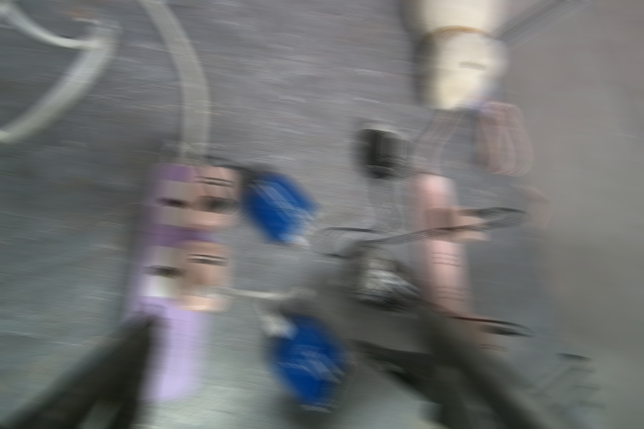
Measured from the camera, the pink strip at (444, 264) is 0.372 m away.
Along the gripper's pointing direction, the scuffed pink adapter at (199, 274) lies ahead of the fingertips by 0.065 m.
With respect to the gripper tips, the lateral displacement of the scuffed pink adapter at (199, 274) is 0.058 m to the left.
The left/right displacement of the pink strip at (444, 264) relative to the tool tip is 0.214 m to the right.
